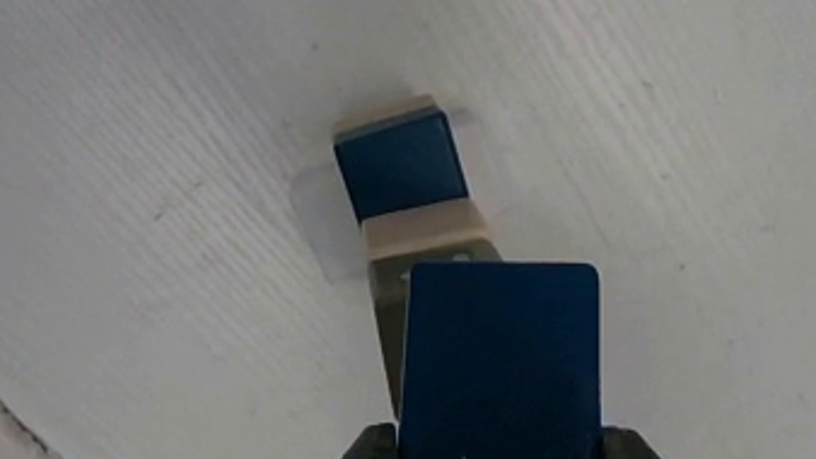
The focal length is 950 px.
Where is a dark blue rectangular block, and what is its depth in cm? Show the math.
Location: (500, 382)
Edges: (404, 394), (597, 394)
Span in the image = 597 - 404 = 193 px
True span ~ 2.9 cm
Distance from the camera = focal length * true span / span in the image = 950 * 2.9 / 193 = 14.3 cm
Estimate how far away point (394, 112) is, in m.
0.27
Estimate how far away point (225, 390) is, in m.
0.29
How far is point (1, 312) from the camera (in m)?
0.27
